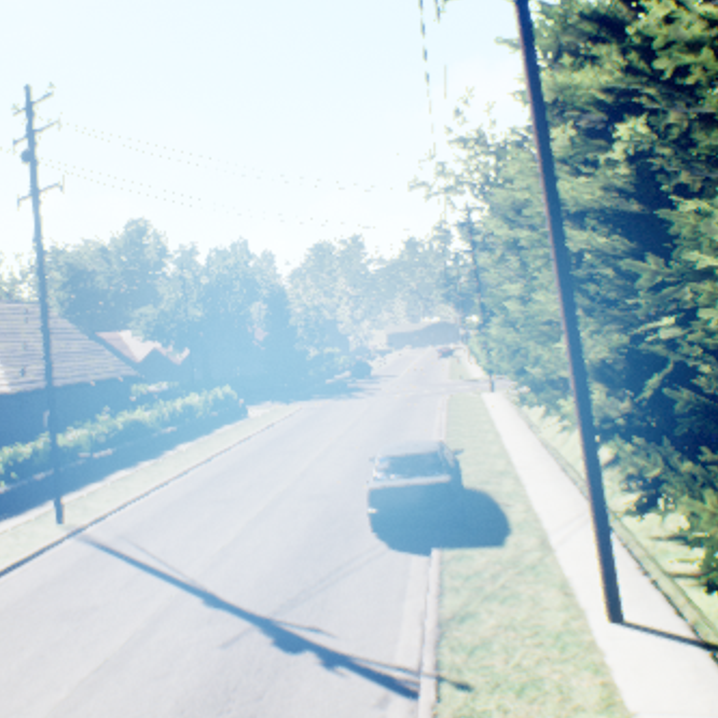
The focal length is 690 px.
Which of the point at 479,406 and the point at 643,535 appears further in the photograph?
the point at 479,406

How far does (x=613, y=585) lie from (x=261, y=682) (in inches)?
188

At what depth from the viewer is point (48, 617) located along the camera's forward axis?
37.8 feet

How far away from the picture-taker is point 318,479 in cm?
2165

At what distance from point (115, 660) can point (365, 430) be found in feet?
74.2

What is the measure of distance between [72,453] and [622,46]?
74.7ft

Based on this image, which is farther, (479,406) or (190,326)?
(190,326)

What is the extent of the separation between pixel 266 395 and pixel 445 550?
1807 inches

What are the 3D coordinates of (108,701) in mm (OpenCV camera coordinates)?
(-3165, 4220, 8693)

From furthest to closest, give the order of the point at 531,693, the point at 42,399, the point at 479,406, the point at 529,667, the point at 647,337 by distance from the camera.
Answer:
1. the point at 479,406
2. the point at 42,399
3. the point at 647,337
4. the point at 529,667
5. the point at 531,693

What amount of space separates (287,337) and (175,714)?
55.2m

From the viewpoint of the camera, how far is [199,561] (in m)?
14.2

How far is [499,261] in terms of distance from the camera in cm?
3500

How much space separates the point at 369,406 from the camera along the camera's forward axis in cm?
4269

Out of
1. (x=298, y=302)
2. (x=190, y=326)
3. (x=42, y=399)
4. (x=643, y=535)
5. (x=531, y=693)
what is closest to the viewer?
(x=531, y=693)

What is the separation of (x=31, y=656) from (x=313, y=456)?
53.7ft

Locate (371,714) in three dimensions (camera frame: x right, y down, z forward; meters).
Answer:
(0.04, 3.90, 8.34)

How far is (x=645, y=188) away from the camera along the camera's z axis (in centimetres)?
1265

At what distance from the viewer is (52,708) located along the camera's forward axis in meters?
8.56

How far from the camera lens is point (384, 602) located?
1161 cm

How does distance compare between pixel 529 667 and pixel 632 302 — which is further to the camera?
pixel 632 302

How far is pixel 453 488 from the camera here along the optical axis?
47.9 ft

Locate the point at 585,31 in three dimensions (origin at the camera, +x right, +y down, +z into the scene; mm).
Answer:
(3799, -5689, 12155)
